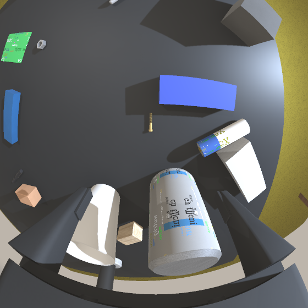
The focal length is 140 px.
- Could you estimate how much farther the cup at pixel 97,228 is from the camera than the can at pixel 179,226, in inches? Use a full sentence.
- The additional distance from the camera to the cup at pixel 97,228, beyond the can at pixel 179,226, is 0.9 inches.
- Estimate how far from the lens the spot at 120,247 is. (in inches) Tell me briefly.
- The depth of the spot at 120,247 is 11.5 inches.
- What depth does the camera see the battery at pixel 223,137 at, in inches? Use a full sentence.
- Judging by eye, the battery at pixel 223,137 is 5.6 inches from the camera.
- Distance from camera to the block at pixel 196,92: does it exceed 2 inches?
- Yes.
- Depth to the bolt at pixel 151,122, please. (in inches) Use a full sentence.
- The bolt at pixel 151,122 lies at roughly 6.0 inches from the camera.
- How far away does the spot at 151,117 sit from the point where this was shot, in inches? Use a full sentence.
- The z-distance from the camera to the spot at 151,117 is 5.9 inches.
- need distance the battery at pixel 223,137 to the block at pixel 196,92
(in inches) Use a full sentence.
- A string stretched from the battery at pixel 223,137 to the block at pixel 196,92 would measure 2.4 inches.
